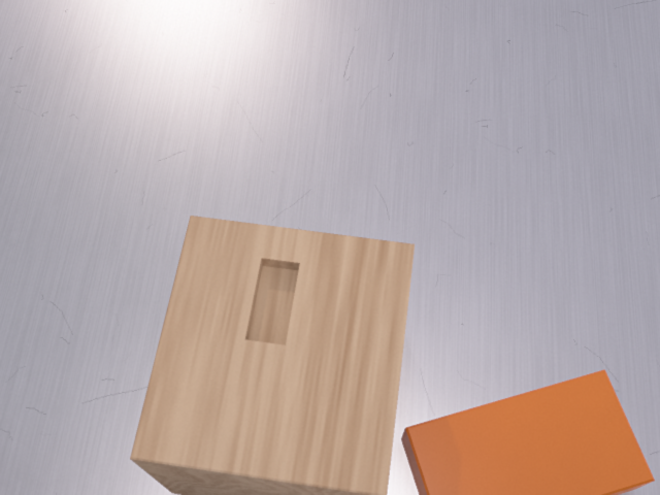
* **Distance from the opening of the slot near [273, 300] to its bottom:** 0.6 cm
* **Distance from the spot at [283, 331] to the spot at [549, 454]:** 9.8 cm
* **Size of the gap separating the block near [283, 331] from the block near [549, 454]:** 0.5 cm
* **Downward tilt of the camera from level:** 65 deg
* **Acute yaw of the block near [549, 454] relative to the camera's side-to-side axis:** 16 deg
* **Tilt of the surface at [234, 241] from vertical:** 90 deg
